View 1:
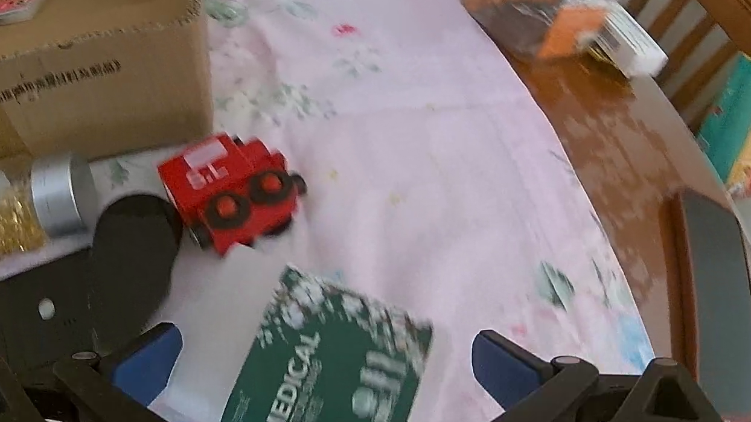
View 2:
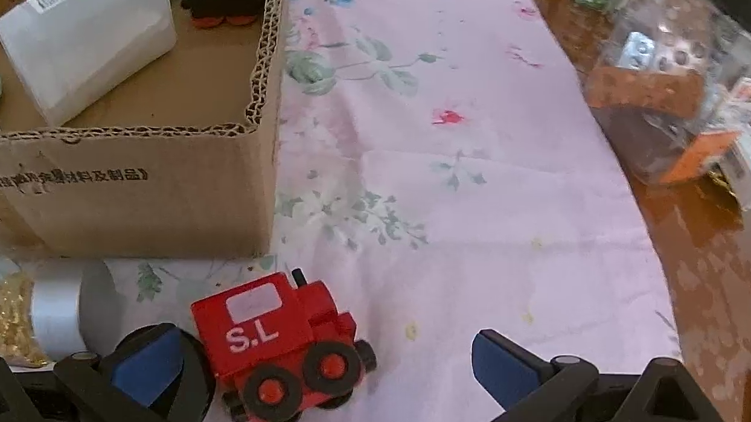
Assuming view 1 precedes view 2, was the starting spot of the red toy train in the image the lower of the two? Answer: no
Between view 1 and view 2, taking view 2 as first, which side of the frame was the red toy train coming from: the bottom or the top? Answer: the bottom
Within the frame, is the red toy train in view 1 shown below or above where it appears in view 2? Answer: above
